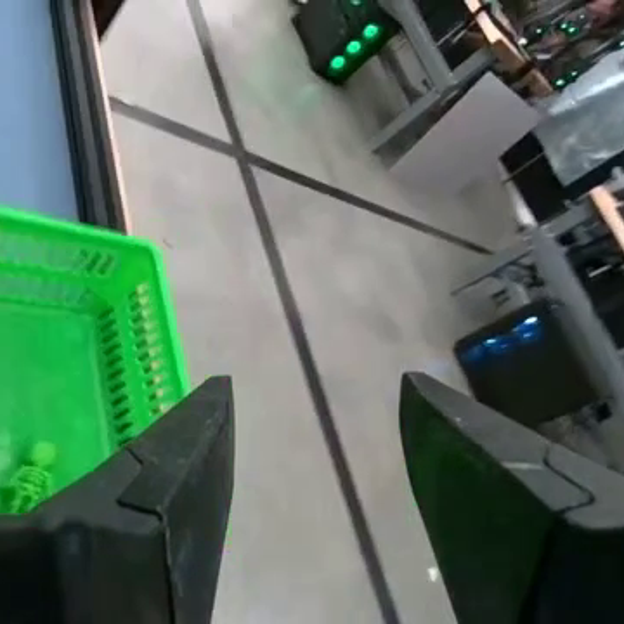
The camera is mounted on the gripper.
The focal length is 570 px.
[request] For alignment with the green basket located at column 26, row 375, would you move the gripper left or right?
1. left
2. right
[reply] 1
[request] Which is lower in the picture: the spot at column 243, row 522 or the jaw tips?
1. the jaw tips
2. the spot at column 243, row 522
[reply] 2
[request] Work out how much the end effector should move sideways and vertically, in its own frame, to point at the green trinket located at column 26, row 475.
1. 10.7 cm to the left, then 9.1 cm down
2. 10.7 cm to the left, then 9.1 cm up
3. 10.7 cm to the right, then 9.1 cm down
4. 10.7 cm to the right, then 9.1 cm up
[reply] 1
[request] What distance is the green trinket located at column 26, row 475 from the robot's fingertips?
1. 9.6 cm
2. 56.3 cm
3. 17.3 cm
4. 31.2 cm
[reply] 3
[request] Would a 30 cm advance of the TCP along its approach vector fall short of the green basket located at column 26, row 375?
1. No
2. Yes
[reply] 1
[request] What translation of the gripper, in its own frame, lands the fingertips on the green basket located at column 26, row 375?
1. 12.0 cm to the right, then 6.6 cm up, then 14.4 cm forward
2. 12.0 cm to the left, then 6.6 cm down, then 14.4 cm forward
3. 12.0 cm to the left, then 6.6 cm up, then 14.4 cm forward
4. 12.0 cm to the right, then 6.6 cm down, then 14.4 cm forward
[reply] 2
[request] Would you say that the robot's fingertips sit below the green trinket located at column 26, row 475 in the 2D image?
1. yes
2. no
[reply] 2
